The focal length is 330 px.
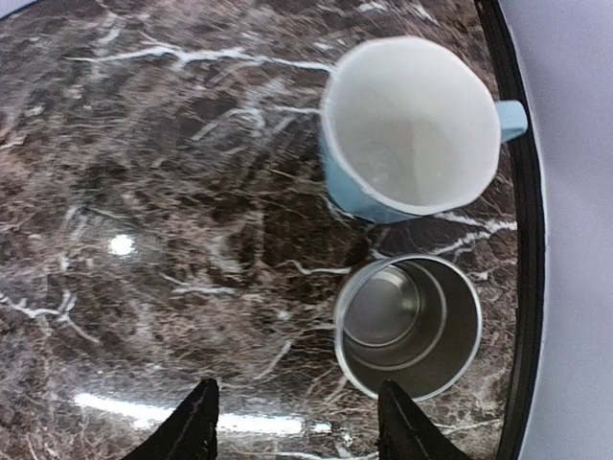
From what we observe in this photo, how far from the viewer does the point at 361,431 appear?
22.6 cm

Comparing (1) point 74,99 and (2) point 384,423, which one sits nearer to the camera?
(2) point 384,423

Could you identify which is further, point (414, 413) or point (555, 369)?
point (555, 369)

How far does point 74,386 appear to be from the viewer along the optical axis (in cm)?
23.2

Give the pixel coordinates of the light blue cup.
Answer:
[411,125]

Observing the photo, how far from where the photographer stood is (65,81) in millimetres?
248

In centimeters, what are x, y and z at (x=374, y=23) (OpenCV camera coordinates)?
(6.8, -18.3, 24.5)

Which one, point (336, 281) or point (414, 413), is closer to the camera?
point (414, 413)

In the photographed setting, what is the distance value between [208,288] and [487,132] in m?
0.206

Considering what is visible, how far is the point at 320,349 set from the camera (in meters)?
0.231

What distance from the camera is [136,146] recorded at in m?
0.242

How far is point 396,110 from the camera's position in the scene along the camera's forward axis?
0.176 metres

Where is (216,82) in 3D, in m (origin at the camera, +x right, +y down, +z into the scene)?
(-0.066, -0.120, 0.244)

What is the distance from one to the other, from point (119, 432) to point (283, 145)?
0.951ft

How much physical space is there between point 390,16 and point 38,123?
0.354m

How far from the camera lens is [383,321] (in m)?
0.231

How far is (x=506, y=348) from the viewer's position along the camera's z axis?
227mm

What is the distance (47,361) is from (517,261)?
0.434 meters
